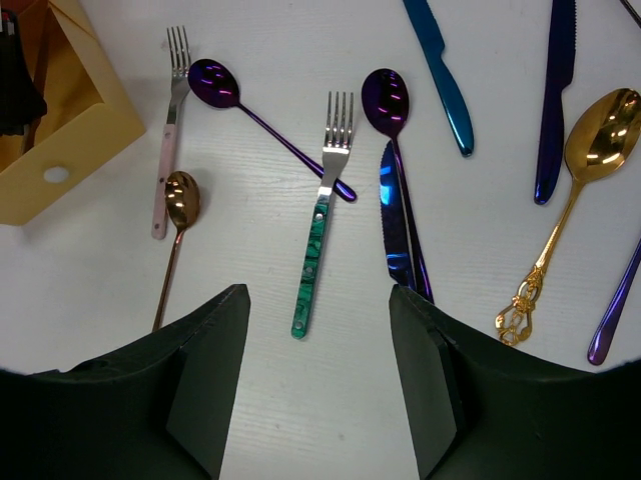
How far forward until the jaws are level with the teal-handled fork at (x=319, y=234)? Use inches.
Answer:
about 5.4 in
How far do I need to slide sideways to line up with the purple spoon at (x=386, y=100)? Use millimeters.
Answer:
right 56 mm
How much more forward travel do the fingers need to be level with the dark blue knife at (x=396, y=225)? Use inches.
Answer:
about 5.5 in
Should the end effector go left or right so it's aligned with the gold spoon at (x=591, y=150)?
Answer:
right
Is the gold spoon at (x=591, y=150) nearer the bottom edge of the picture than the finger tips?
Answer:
no
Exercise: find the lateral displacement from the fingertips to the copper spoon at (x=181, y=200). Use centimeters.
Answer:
left 12.4 cm
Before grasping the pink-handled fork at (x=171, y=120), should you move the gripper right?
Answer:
no
